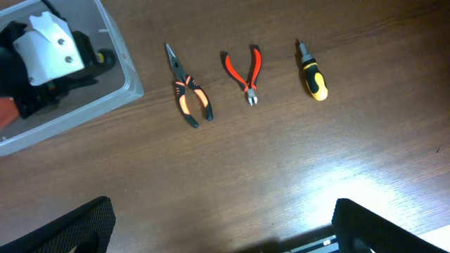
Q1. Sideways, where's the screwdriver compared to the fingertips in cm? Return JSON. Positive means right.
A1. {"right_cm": 16.6}

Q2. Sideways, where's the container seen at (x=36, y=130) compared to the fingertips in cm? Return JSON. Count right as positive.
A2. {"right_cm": -28.1}

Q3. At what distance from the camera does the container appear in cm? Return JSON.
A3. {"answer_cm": 33.9}

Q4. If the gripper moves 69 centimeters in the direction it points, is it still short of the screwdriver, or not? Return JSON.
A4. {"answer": false}

